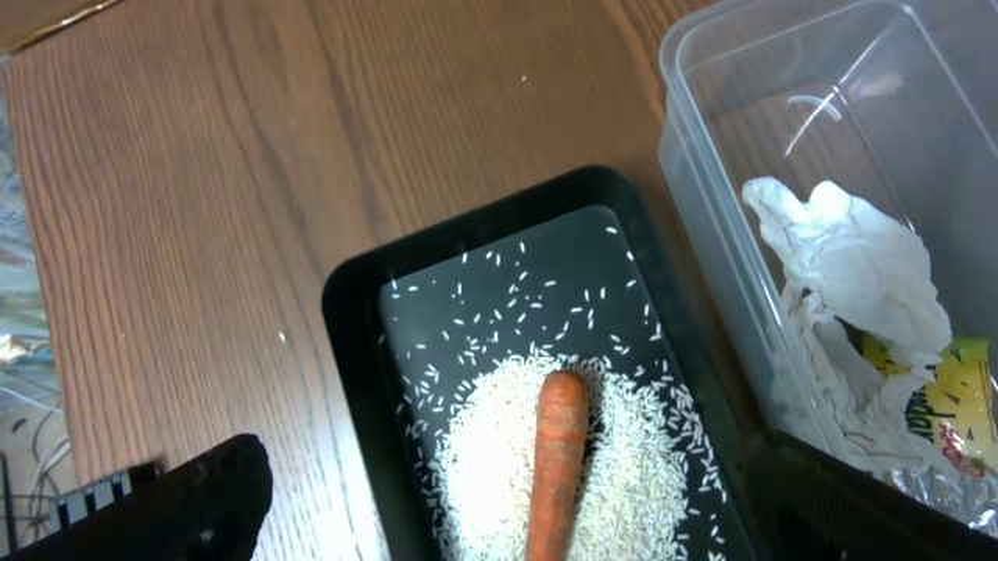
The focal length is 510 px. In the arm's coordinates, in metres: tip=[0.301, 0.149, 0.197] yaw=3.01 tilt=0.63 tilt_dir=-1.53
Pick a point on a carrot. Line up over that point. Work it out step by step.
Carrot: pixel (563, 405)
Spot straight below the gripper: (542, 399)
Error right in the image ≈ 0.011 m
Error up in the image ≈ -0.003 m
Image right, in the arm's axes = (cos(yaw), sin(yaw)) = (cos(3.01), sin(3.01)) = (-0.991, 0.131)
Image up, in the arm's axes = (-sin(yaw), cos(yaw)) = (-0.131, -0.991)
Move = error right × image right + error up × image up = 0.011 × (-0.991, 0.131) + (-0.003) × (-0.131, -0.991) = (-0.011, 0.004) m
New position = tip + move = (0.301, 0.149) + (-0.011, 0.004) = (0.290, 0.153) m
Distance to move = √((-0.011)² + 0.004²) = 0.012 m
Lined up to begin with (within 0.02 m)? 0.012 < 0.02, so yes
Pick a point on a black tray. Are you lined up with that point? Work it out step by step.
Black tray: pixel (577, 220)
Spot straight below the gripper: (542, 399)
Error right in the image ≈ 0.020 m
Error up in the image ≈ 0.106 m
Image right, in the arm's axes = (cos(yaw), sin(yaw)) = (cos(3.01), sin(3.01)) = (-0.991, 0.131)
Image up, in the arm's axes = (-sin(yaw), cos(yaw)) = (-0.131, -0.991)
Move = error right × image right + error up × image up = 0.020 × (-0.991, 0.131) + 0.106 × (-0.131, -0.991) = (-0.034, -0.102) m
New position = tip + move = (0.301, 0.149) + (-0.034, -0.102) = (0.267, 0.047) m
Distance to move = √((-0.034)² + (-0.102)²) = 0.108 m
Lined up (within 0.02 m)? 0.108 ≥ 0.02, so no
